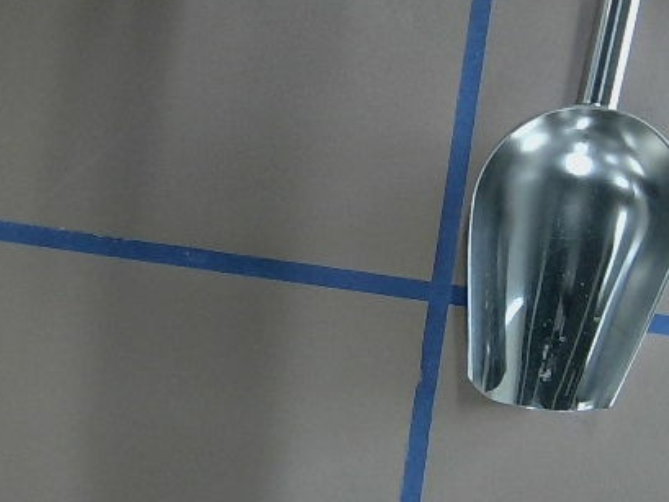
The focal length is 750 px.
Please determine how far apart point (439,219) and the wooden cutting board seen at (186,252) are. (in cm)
No wooden cutting board in this image
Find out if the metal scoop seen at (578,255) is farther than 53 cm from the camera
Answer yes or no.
No
